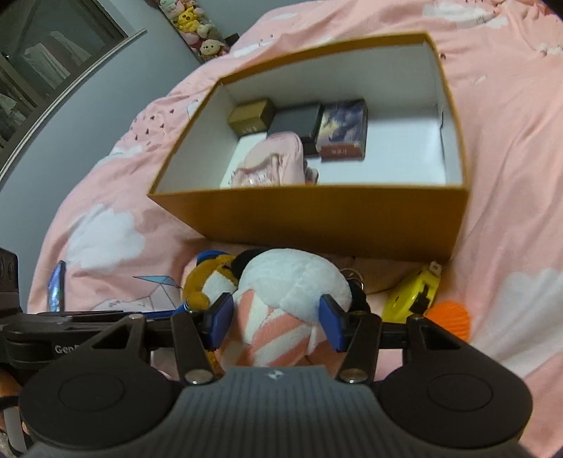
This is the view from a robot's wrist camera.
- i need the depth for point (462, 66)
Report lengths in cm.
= 26.5
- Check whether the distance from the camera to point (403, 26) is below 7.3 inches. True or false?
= False
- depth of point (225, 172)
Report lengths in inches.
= 14.4
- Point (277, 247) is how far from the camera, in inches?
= 11.3
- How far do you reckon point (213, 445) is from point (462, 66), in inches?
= 18.9
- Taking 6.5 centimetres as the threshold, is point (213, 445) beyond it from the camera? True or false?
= False
